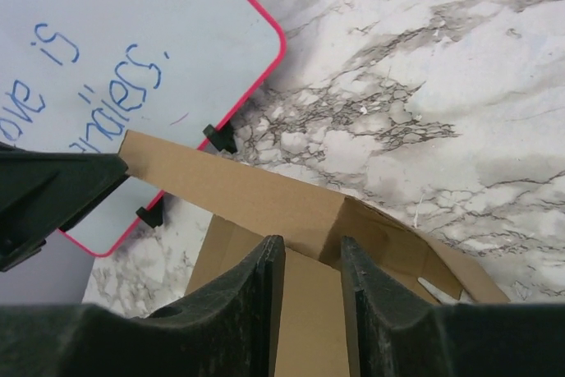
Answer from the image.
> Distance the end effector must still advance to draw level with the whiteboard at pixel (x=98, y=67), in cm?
27.9 cm.
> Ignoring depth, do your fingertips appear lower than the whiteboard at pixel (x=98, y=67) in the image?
Yes.
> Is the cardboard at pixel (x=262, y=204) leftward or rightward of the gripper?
Left.
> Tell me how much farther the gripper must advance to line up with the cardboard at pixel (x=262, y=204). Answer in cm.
2.5 cm.
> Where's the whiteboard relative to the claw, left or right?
Left.
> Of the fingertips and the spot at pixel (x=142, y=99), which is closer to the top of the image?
The spot at pixel (x=142, y=99).
